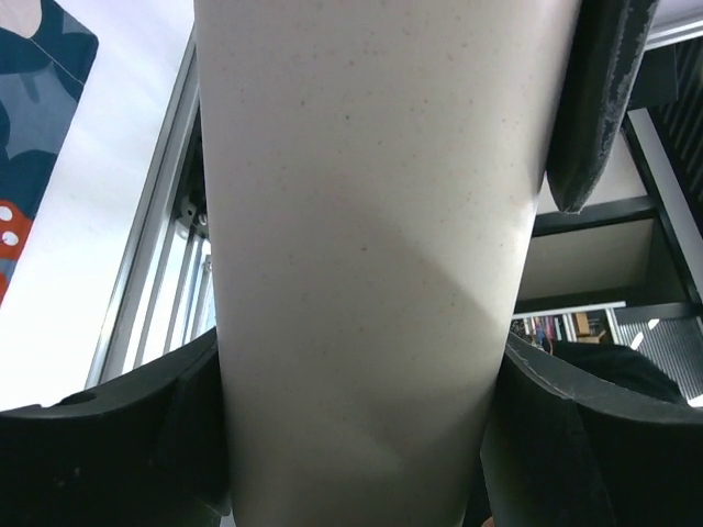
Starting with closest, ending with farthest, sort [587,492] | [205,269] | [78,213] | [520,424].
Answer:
[587,492] → [520,424] → [78,213] → [205,269]

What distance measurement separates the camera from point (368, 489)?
3.60 inches

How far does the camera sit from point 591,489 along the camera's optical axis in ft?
0.214

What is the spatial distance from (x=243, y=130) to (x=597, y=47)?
0.206 feet

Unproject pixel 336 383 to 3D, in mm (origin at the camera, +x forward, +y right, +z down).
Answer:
(82, -4, 23)

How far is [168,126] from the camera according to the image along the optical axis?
1.524 feet

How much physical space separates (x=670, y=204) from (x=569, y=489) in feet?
15.119

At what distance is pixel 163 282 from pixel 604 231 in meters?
4.365

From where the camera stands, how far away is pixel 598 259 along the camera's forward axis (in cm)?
410.7

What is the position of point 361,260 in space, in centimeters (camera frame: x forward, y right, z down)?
(7.4, 0.1, -0.1)

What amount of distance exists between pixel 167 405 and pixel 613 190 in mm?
4810

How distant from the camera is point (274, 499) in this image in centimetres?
9.7

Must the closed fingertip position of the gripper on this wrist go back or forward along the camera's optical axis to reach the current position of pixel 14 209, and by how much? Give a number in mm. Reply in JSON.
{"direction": "forward", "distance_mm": 142}

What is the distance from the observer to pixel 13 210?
291mm

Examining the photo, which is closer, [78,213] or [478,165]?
[478,165]

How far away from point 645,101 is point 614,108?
40.89 inches

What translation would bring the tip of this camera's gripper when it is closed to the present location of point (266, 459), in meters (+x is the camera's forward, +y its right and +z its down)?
(-0.055, -0.021, 0.024)

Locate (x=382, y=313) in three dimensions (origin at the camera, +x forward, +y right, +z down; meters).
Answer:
(0.077, 0.005, 0.009)

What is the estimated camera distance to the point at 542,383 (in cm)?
8.3

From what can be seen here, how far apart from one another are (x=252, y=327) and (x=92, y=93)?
39.4 centimetres

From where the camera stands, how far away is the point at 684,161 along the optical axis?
3658mm

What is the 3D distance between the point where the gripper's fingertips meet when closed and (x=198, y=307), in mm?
356

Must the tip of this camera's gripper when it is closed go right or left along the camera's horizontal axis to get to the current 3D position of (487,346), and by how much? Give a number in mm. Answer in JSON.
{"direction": "right", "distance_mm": 26}

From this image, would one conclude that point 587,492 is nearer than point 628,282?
Yes

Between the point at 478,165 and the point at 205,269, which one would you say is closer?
the point at 478,165

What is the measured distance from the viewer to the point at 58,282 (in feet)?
1.039

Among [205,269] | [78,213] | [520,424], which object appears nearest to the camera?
[520,424]
